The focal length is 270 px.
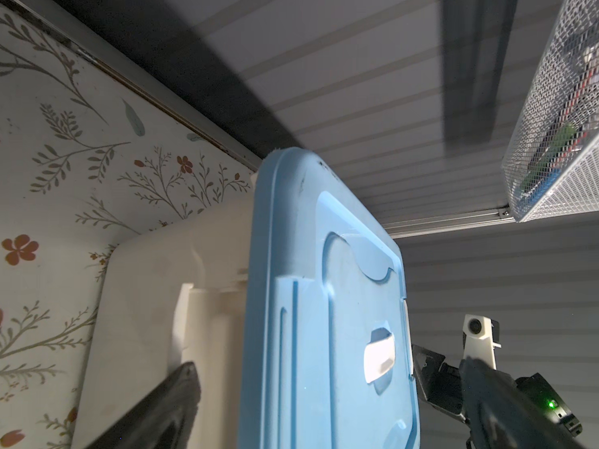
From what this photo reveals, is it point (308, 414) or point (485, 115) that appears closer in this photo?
point (308, 414)

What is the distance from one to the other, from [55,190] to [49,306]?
0.239 feet

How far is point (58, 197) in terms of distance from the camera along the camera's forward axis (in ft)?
0.686

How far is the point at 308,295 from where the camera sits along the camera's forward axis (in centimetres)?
13.6

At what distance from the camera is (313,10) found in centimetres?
23.3

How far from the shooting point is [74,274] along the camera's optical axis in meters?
0.212

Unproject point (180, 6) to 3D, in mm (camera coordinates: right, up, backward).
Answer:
(-98, 172, -240)

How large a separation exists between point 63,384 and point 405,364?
316mm

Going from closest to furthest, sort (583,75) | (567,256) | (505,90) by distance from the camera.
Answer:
(583,75) < (505,90) < (567,256)

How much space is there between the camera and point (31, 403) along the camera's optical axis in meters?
0.185

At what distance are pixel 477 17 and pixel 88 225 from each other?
36.3 cm

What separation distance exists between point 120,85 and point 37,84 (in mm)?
60

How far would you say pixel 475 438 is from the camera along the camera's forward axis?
8.4 cm

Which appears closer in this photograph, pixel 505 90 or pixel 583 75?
pixel 583 75

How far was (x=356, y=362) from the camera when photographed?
0.591 ft

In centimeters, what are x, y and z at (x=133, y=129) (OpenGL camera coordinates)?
(-14.6, 7.9, -26.1)

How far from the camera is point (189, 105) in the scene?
1.123 ft

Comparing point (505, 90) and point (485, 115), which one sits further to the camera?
point (485, 115)

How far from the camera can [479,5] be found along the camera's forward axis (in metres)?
0.215

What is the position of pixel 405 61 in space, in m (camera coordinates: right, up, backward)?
(0.114, 0.162, -0.273)

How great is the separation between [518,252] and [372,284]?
664 millimetres

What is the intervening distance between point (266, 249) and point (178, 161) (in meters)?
0.218

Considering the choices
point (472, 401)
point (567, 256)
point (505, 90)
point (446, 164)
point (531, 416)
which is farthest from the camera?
point (567, 256)
